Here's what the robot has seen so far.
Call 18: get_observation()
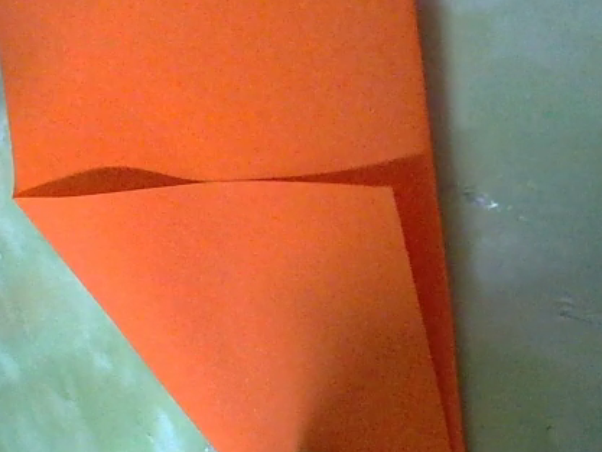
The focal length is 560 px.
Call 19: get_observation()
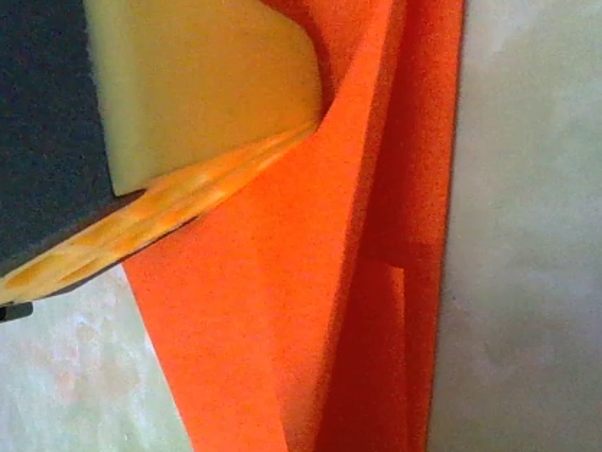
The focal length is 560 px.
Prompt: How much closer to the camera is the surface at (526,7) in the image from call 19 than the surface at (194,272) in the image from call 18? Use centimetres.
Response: 2.6 cm

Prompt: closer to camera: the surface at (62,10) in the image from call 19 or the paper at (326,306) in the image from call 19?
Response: the surface at (62,10) in the image from call 19

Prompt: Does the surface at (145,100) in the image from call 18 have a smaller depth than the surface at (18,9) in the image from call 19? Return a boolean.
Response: false

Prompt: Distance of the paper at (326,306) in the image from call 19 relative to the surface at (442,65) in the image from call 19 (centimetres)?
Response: 4.0 cm

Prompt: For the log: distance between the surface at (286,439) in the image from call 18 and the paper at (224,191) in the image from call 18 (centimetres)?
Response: 4.2 cm

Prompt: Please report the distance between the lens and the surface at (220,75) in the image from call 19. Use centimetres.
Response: 7.7 cm

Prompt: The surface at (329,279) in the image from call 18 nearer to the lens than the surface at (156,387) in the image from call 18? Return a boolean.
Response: true

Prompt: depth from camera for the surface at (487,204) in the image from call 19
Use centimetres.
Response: 7.3 cm

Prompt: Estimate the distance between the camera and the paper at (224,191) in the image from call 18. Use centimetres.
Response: 8.7 cm

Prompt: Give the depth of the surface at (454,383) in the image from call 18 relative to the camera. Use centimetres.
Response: 6.9 cm

